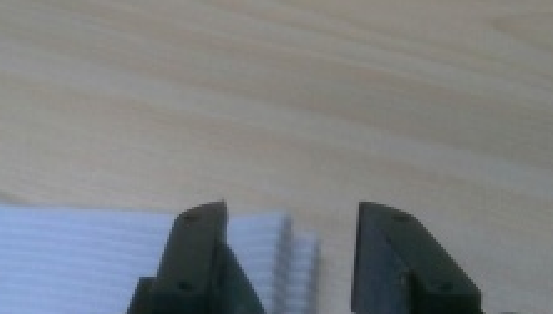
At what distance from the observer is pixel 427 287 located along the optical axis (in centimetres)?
6.9

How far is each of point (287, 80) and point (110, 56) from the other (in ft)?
0.222

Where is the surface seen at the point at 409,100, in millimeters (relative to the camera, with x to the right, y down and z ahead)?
(43, -18, 182)

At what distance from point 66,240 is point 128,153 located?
0.124 feet

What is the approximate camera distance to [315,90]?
0.187 metres

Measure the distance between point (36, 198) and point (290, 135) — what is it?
0.282ft

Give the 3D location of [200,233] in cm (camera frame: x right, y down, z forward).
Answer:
(-1.2, 1.2, 8.4)

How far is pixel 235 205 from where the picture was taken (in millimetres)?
166

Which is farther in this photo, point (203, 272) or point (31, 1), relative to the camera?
point (31, 1)

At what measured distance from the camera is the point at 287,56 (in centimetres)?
19.6

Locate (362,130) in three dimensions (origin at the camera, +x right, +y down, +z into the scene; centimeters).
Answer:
(2.7, -0.8, 17.7)

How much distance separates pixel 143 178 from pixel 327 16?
0.089 metres

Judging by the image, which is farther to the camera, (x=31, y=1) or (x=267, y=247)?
(x=31, y=1)

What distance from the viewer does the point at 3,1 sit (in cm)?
22.4

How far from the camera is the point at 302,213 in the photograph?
163 mm

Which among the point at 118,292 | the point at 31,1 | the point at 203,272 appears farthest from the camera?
the point at 31,1

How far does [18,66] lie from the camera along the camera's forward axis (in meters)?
0.204

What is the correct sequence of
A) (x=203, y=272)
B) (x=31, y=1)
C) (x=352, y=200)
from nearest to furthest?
(x=203, y=272) → (x=352, y=200) → (x=31, y=1)

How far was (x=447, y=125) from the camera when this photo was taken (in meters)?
0.175

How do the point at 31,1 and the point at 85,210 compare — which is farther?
the point at 31,1

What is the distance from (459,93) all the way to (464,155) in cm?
2.3

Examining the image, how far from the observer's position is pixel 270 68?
0.193m

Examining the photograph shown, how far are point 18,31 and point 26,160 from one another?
63mm
